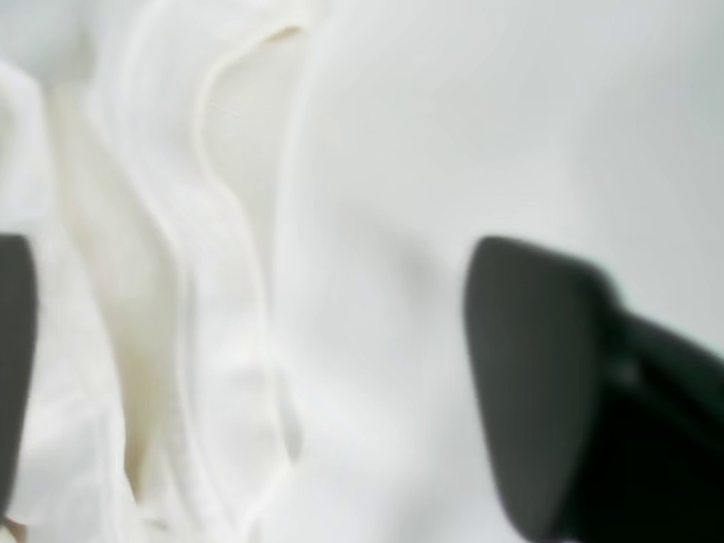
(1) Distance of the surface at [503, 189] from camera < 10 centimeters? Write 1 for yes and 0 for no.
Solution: 0
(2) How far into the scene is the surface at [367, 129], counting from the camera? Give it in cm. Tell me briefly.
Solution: 20 centimeters from the camera.
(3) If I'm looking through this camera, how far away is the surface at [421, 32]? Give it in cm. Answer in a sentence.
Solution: The camera is 20 centimeters from the surface at [421, 32].
